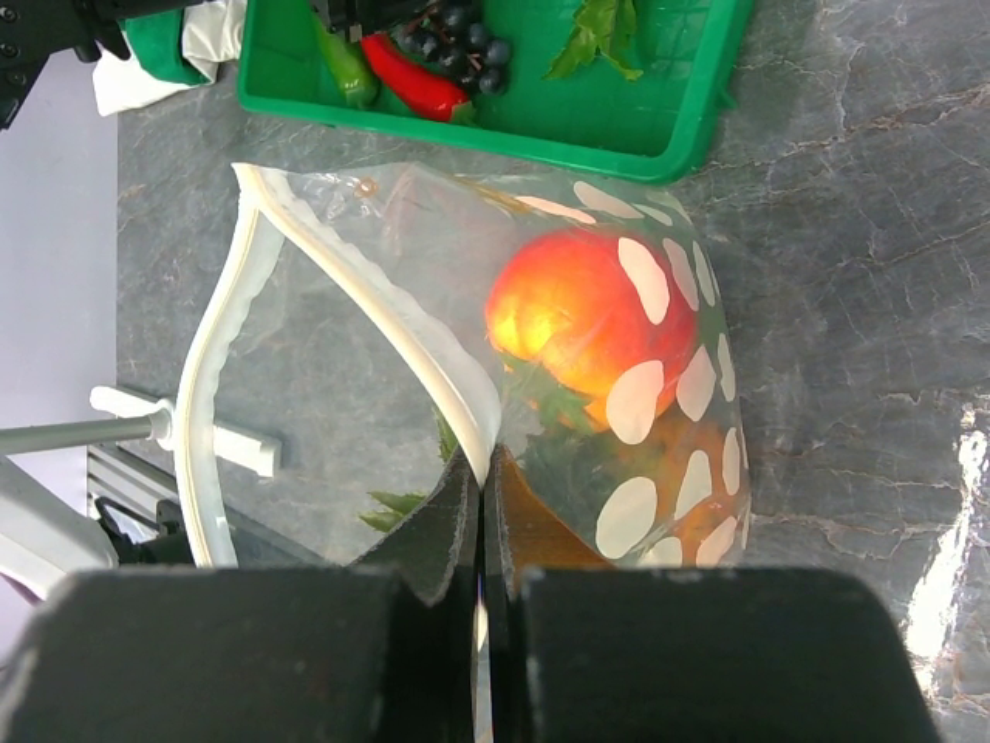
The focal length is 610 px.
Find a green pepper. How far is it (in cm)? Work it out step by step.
Pixel: (356, 81)
Endpoints: (328, 67), (361, 51)
Apparent size = sqrt((361 - 328)^2 + (67 - 51)^2) = 37 px
Real size ≈ 2.8 cm
Distance from the camera = focal length * real size / apparent size = 610 * 2.8 / 37 = 46.2 cm
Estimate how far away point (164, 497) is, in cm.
70.9
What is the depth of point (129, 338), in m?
0.737
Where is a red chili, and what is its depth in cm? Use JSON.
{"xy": [435, 99], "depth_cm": 39.6}
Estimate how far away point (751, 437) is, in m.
0.324
